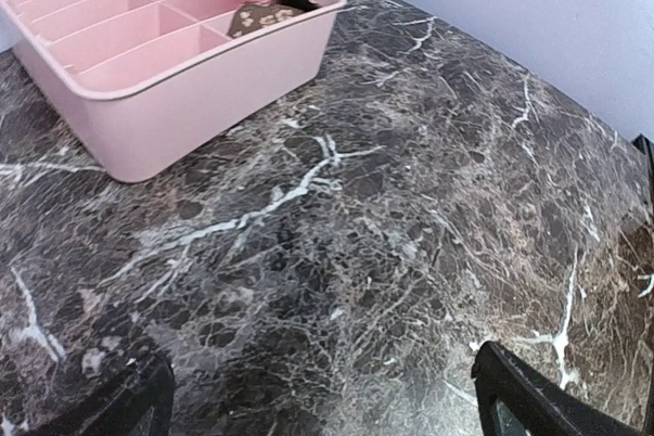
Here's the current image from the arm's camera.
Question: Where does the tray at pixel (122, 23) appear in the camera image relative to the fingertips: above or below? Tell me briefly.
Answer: The tray at pixel (122, 23) appears above the fingertips in the camera image.

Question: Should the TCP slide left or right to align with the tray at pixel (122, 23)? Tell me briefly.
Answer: For the tray, it's left.

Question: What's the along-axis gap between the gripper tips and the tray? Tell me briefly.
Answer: Roughly 22.0 cm.

